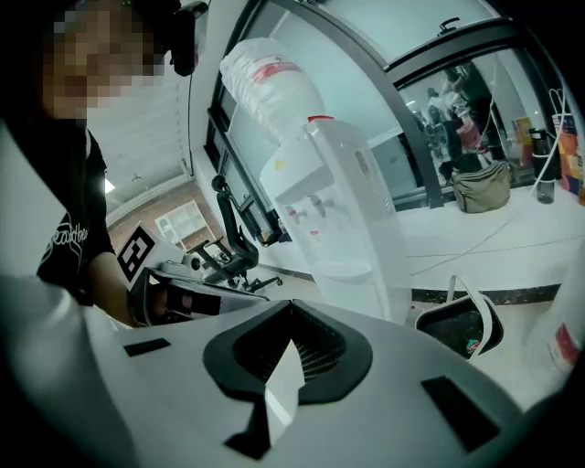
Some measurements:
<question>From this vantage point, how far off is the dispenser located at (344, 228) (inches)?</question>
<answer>14.1 in</answer>
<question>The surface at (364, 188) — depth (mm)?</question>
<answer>296 mm</answer>
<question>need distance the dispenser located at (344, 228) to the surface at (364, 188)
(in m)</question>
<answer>0.115 m</answer>
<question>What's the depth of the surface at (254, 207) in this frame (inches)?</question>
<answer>84.7 in</answer>
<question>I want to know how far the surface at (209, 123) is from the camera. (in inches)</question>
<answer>71.0 in</answer>
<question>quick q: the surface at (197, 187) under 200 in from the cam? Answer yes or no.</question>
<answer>yes</answer>
